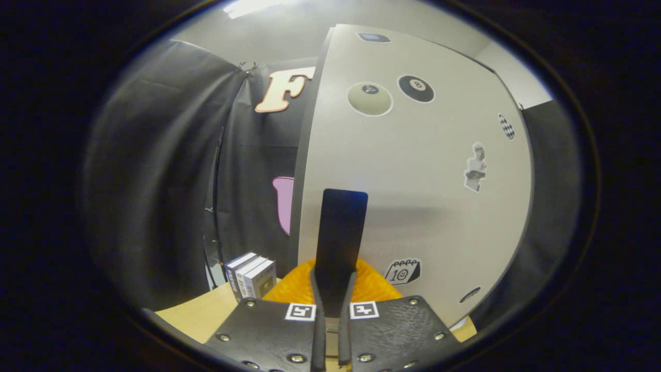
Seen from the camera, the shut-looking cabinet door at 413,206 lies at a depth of 15.1 cm.
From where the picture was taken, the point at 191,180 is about 58.7 cm away.
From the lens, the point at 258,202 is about 73.8 cm away.
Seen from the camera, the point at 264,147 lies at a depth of 71.5 cm.
